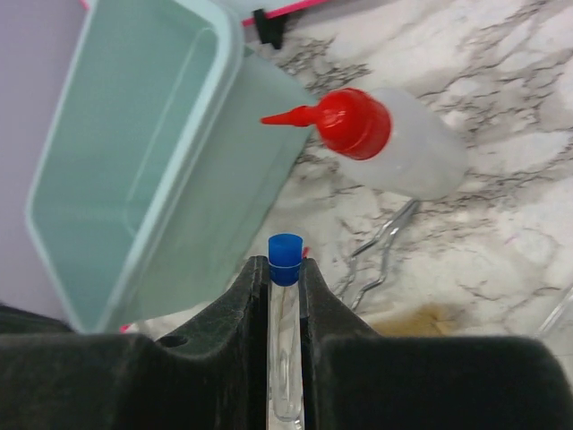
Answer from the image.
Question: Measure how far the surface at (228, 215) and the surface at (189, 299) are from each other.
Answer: 102 mm

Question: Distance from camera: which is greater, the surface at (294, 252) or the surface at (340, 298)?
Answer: The surface at (340, 298)

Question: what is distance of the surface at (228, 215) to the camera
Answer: 345 mm

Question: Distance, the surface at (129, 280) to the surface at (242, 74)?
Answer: 171 mm

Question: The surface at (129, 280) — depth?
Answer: 294 mm

